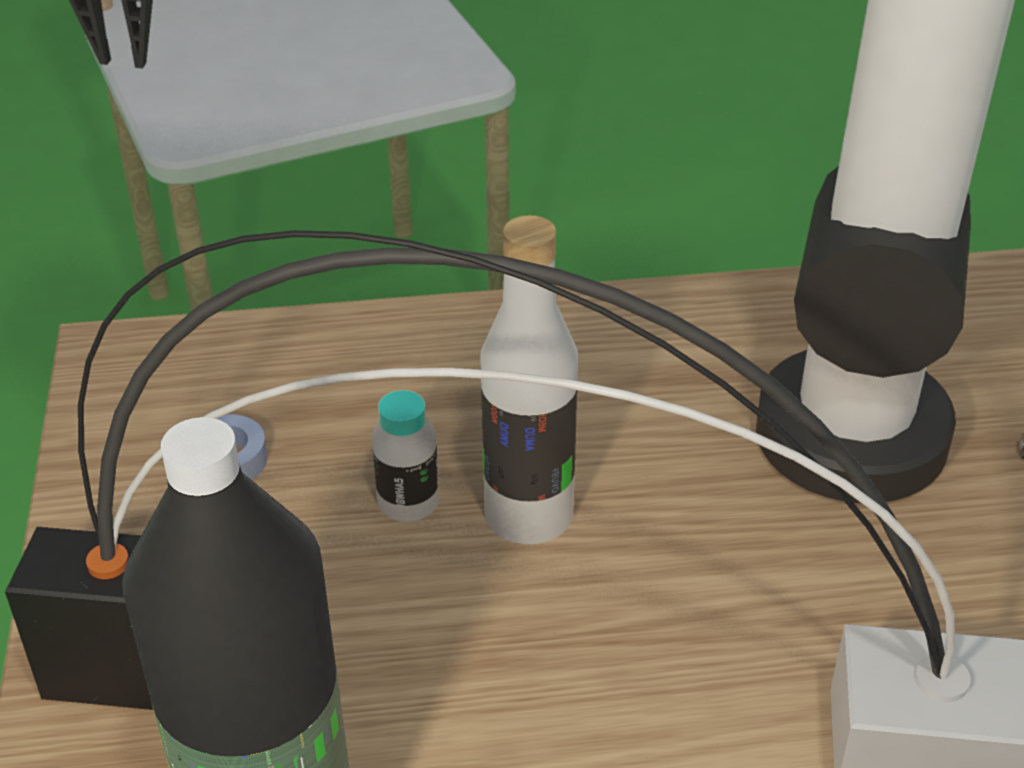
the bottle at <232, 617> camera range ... 64 cm
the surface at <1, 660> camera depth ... 172 cm
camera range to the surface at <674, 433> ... 108 cm
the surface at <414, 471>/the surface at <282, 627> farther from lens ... the surface at <414, 471>
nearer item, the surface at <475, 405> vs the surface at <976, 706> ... the surface at <976, 706>
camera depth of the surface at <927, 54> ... 83 cm
